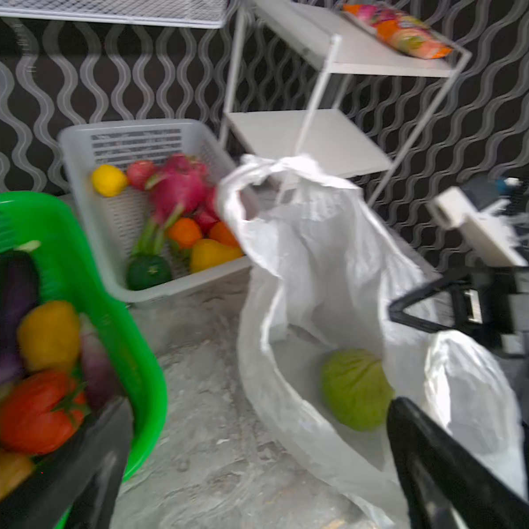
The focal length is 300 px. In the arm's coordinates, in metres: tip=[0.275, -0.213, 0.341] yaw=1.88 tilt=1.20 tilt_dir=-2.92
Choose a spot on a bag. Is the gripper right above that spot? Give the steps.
Bag: pixel (361, 276)
Going straight down, the gripper lands at: (192, 499)
Gap right in the image ≈ 0.145 m
Gap up in the image ≈ 0.169 m
Image right, in the arm's axes = (cos(yaw), sin(yaw)) = (cos(1.88), sin(1.88)) = (-0.304, 0.953)
Image up, in the arm's axes = (-sin(yaw), cos(yaw)) = (-0.953, -0.304)
Move = gap right × image right + gap up × image up = 0.145 × (-0.304, 0.953) + 0.169 × (-0.953, -0.304) = (-0.205, 0.087) m
Goal = tip + move = (0.275, -0.213) + (-0.205, 0.087) = (0.070, -0.126) m
Distance to move = √((-0.205)² + 0.087²) = 0.223 m
Lined up (within 0.02 m)? 0.223 ≥ 0.02, so no
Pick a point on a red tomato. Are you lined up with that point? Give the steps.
Red tomato: pixel (41, 414)
Going straight down, the gripper lands at: (192, 499)
Gap right in the image ≈ -0.160 m
Gap up in the image ≈ 0.056 m
Image right, in the arm's axes = (cos(yaw), sin(yaw)) = (cos(1.88), sin(1.88)) = (-0.304, 0.953)
Image up, in the arm's axes = (-sin(yaw), cos(yaw)) = (-0.953, -0.304)
Move = gap right × image right + gap up × image up = -0.160 × (-0.304, 0.953) + 0.056 × (-0.953, -0.304) = (-0.005, -0.170) m
Goal = tip + move = (0.275, -0.213) + (-0.005, -0.170) = (0.270, -0.383) m
Distance to move = √((-0.005)² + (-0.170)²) = 0.170 m
Lined up (within 0.02 m)? 0.170 ≥ 0.02, so no
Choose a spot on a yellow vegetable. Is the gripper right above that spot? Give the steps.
Yellow vegetable: pixel (50, 327)
Going straight down, the gripper lands at: (192, 499)
Gap right in the image ≈ -0.189 m
Gap up in the image ≈ 0.142 m
Image right, in the arm's axes = (cos(yaw), sin(yaw)) = (cos(1.88), sin(1.88)) = (-0.304, 0.953)
Image up, in the arm's axes = (-sin(yaw), cos(yaw)) = (-0.953, -0.304)
Move = gap right × image right + gap up × image up = -0.189 × (-0.304, 0.953) + 0.142 × (-0.953, -0.304) = (-0.078, -0.223) m
Goal = tip + move = (0.275, -0.213) + (-0.078, -0.223) = (0.197, -0.436) m
Distance to move = √((-0.078)² + (-0.223)²) = 0.236 m
Lined up (within 0.02 m)? 0.236 ≥ 0.02, so no
